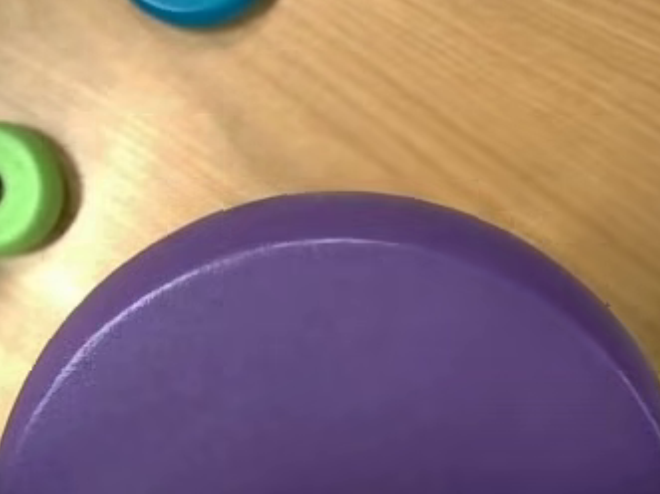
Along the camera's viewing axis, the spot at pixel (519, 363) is 7.5 centimeters out.
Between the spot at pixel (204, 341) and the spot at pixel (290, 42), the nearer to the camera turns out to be the spot at pixel (204, 341).
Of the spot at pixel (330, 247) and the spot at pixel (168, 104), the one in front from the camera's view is the spot at pixel (330, 247).
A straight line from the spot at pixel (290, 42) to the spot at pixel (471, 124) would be 7.9 centimeters long.
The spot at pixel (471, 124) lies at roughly 30.5 centimeters from the camera.
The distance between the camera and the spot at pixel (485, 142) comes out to 30.5 centimeters.
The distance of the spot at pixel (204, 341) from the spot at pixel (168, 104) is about 25.0 centimeters.
